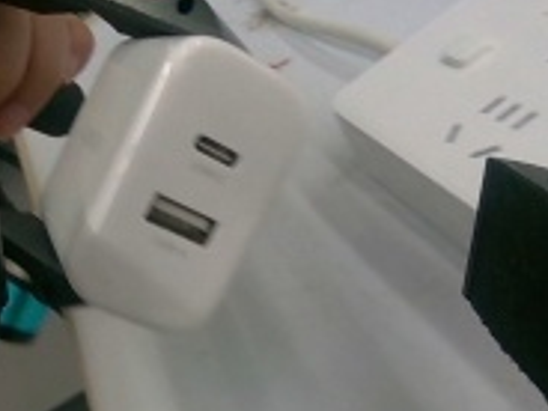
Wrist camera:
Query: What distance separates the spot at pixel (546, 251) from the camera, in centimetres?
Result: About 9.8 centimetres.
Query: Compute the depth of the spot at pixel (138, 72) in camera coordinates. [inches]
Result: The spot at pixel (138, 72) sits about 4.4 inches away.
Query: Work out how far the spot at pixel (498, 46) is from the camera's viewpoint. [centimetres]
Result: 22.5 centimetres or so.
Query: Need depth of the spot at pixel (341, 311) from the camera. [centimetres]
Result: It's about 21.7 centimetres away.
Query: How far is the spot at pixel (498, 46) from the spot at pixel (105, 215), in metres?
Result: About 0.167 metres, straight-line.
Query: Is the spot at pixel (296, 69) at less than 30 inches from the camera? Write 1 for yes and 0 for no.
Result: 1
